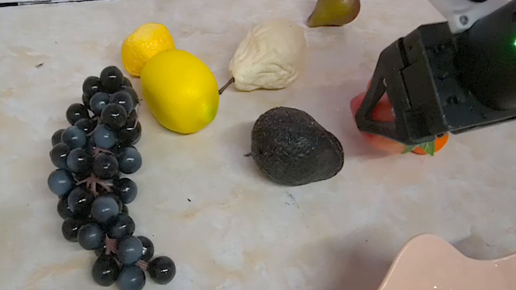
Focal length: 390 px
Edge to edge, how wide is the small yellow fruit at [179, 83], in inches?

About 2.4 in

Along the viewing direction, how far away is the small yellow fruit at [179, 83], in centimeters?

About 32.8 cm

